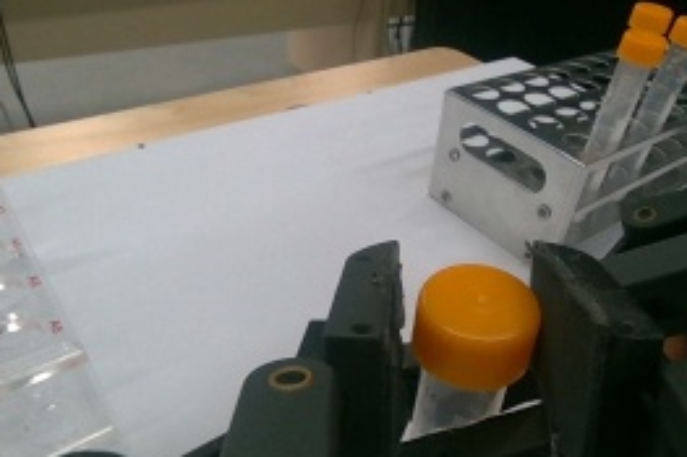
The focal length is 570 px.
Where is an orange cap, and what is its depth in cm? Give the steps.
Pixel: (474, 335)
Edge pixels: (417, 313), (534, 342)
Apparent span = √((534 - 417)² + (342 - 313)²) = 121 px
True span ≈ 1.9 cm
Depth = focal length × true span / apparent span = 570 × 1.9 / 121 = 9.0 cm
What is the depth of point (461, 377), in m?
0.092
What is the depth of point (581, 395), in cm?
7.6
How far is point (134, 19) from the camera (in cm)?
136.3
